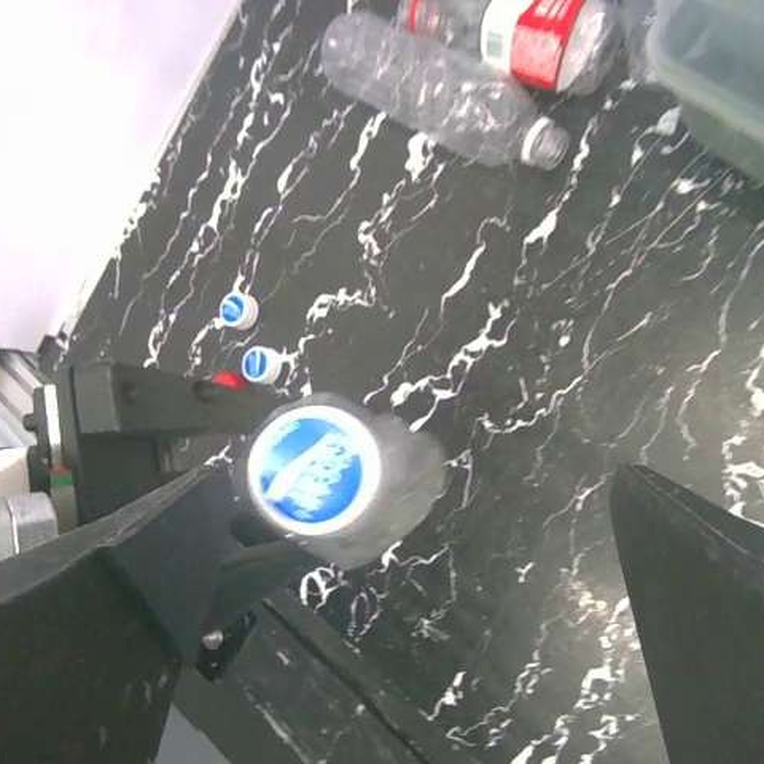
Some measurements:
Are the gripper and the blue-and-white cap at (312, 465) aligned to within 5cm? Reply YES or NO.
Answer: YES.
What is the remaining forward travel for the fingers to reach the bottle at (435, 88)?
Answer: 39.4cm.
Along the gripper's forward direction, how far do the fingertips have left to the blue-and-white cap at (312, 465)?
Answer: 0.6cm.
Find the left/right offset of the bottle at (435, 88) relative to the tips of the gripper.
Answer: Right 1.1cm.
